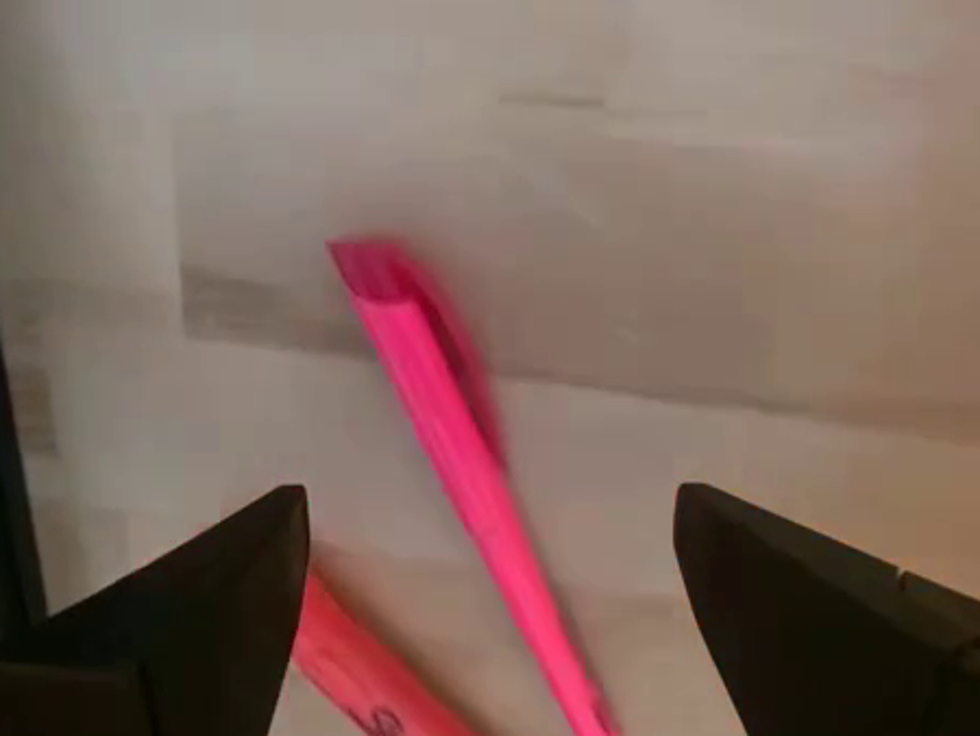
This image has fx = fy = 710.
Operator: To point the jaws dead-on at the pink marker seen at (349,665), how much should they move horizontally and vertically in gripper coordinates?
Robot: left: 3.0 centimetres, down: 5.7 centimetres
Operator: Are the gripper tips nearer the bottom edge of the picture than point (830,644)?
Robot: no
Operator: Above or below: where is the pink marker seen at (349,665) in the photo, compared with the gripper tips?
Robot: below
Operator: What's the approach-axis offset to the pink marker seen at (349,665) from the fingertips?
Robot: 3.4 centimetres
